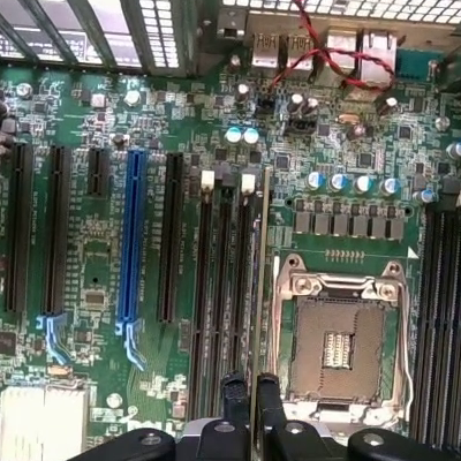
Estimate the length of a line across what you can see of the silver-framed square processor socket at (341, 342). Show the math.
True size: about 7.5 cm
Endpoints: (273, 337), (409, 348)
Size in the image = sqrt((409 - 273)^2 + (348 - 337)^2) = 136 px
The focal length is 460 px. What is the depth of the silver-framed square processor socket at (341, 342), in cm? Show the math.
Distance = focal length * true size / size in the image = 460 * 7.5 / 136 = 25.4 cm
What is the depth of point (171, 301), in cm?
24.1
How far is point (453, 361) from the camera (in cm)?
25.0
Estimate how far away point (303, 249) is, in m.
0.249
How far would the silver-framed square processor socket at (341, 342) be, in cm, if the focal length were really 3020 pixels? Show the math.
Distance = focal length * true size / size in the image = 3020 * 7.5 / 136 = 166.5 cm
